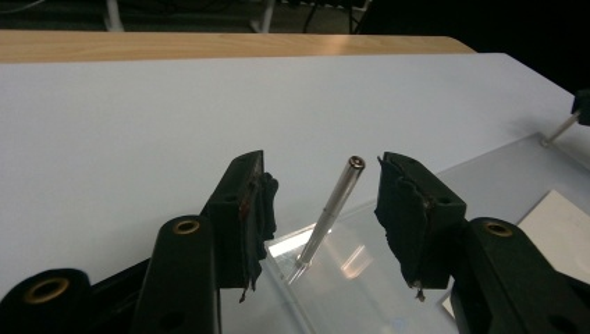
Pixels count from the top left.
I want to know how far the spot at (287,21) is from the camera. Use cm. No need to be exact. 203 centimeters
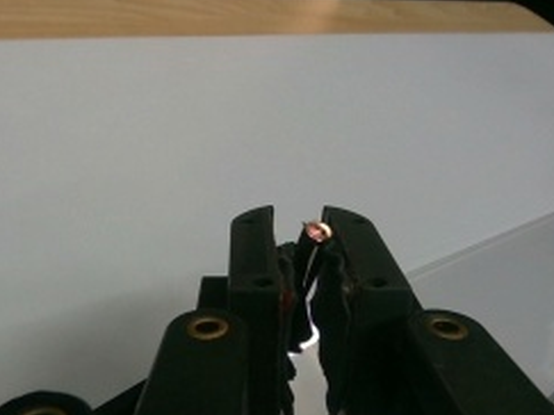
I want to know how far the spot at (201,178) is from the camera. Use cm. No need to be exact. 19 centimeters
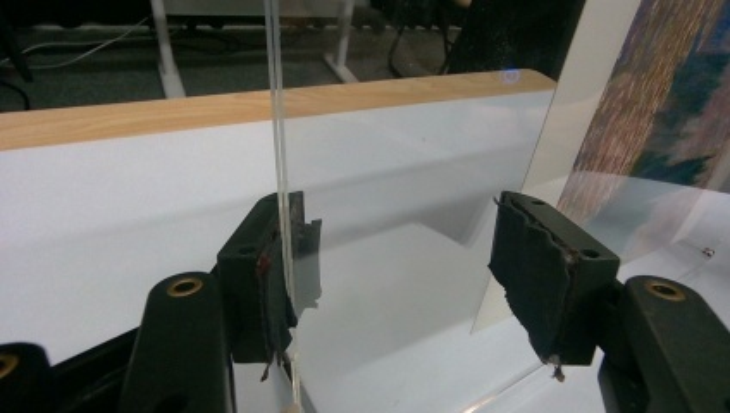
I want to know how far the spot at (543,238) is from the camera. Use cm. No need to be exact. 8 centimeters
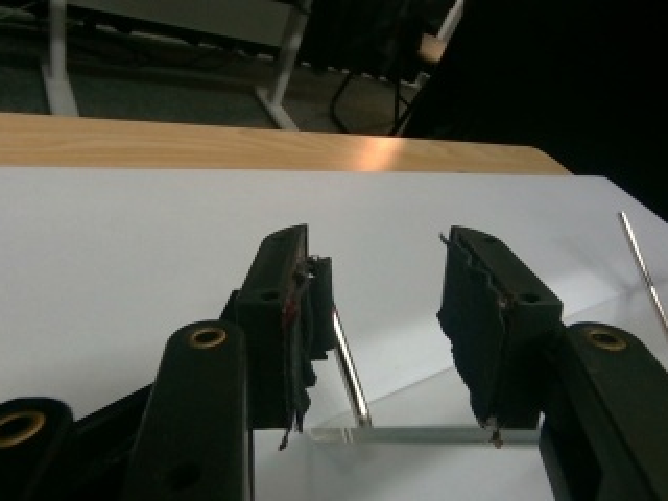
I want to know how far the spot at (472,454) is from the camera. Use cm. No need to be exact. 19 centimeters
